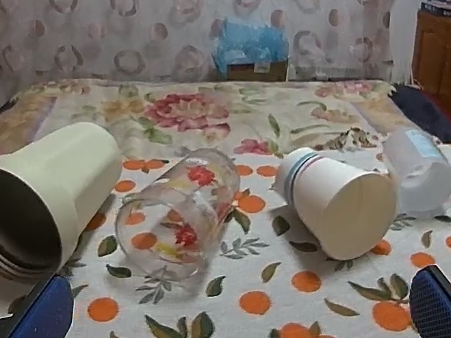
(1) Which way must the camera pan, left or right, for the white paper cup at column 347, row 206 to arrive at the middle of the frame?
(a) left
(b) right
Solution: (b)
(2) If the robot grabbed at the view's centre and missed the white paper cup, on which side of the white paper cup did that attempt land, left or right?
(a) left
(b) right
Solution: (a)
